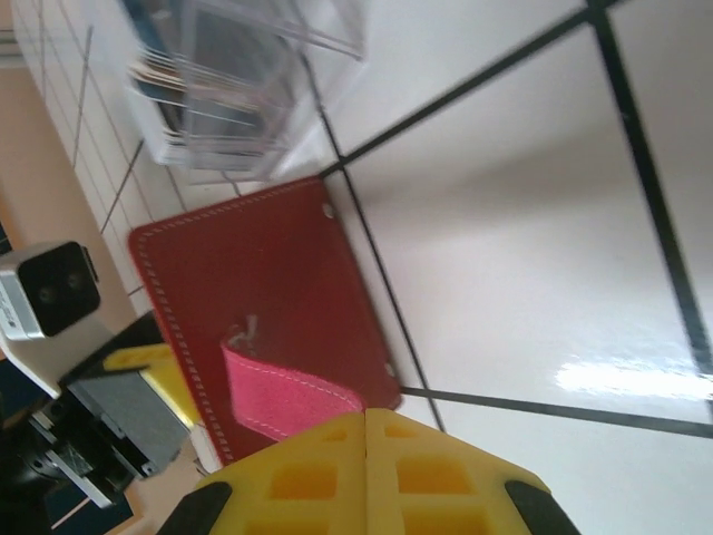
The pink strap at pixel (x=284, y=396) and the holder at pixel (x=267, y=290) differ in depth, and the closer of them is the pink strap.
Between the point at (x=603, y=171) and the point at (x=50, y=368), the one that comes first in depth is the point at (x=603, y=171).
The range from the camera to the point at (x=591, y=383) is 12.4 cm.
Between the point at (x=443, y=283) and the point at (x=135, y=348), the one closer to the camera is the point at (x=443, y=283).
When the point at (x=313, y=484) and the point at (x=337, y=322) are compared by distance to the camera, the closer is the point at (x=313, y=484).
The Euclidean distance from the pink strap at pixel (x=284, y=396) to the holder at pixel (x=267, y=290) measures 5.6 cm.
